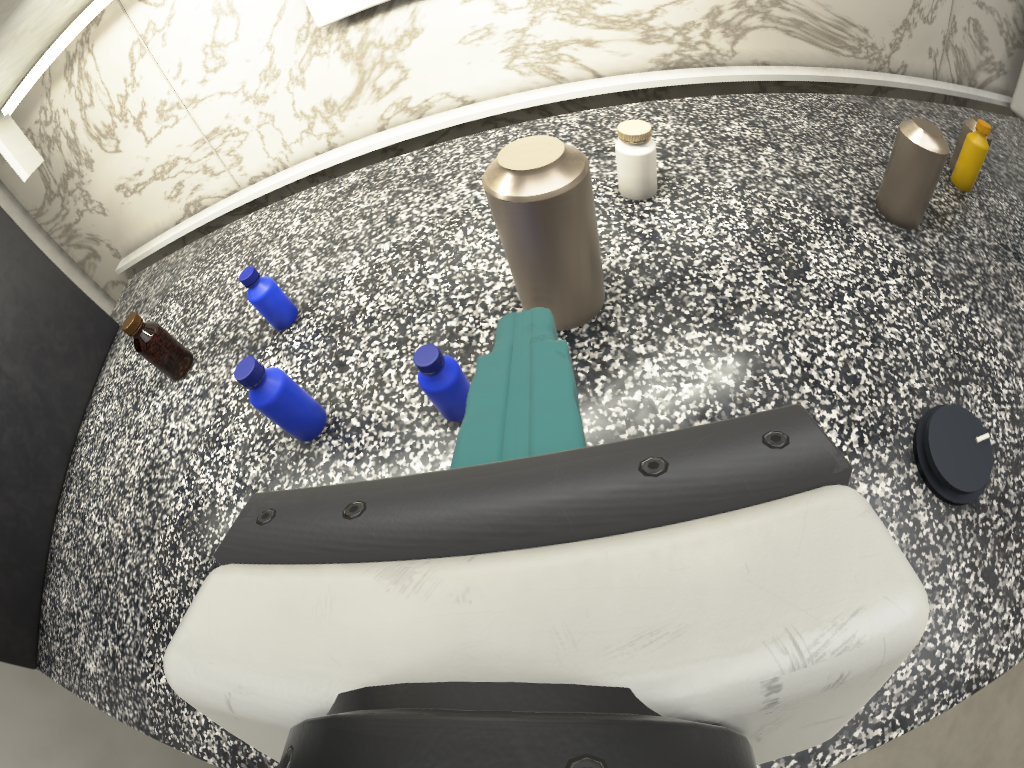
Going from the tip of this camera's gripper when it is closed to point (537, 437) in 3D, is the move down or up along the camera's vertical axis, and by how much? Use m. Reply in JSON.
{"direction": "down", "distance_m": 0.030}

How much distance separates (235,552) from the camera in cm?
7.0

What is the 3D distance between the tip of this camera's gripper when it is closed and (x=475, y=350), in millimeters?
303

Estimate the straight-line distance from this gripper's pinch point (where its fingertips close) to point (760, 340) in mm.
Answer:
333

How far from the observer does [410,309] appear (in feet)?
1.77

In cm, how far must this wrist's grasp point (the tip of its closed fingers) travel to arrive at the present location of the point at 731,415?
27.9

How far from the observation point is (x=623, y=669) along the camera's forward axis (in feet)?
0.13

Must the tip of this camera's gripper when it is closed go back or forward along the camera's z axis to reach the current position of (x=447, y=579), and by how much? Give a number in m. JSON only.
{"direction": "back", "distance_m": 0.128}

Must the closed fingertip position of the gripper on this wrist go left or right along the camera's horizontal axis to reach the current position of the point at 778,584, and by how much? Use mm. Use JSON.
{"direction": "right", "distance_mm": 23}

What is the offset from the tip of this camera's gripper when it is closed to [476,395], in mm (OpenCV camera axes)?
(-17, 22, -60)

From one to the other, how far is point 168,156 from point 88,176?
280mm

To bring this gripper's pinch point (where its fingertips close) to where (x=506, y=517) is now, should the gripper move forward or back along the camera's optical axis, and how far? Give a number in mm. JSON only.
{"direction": "back", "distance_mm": 119}

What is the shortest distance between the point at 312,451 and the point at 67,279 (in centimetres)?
76.9

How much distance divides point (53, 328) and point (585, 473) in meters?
1.05

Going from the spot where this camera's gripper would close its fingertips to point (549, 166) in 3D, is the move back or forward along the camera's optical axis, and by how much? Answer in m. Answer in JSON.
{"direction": "forward", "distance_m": 0.142}

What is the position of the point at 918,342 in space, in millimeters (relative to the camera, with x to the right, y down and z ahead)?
(444, -45, 361)

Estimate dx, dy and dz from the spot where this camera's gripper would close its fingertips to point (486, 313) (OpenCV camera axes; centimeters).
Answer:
(-3.6, -6.0, 32.3)

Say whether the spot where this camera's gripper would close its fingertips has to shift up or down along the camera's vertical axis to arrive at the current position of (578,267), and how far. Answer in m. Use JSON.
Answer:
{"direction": "up", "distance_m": 0.086}

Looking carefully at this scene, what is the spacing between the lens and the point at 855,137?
1.814ft

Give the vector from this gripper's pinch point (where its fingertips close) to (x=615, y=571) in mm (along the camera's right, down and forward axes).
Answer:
(5, 41, -133)
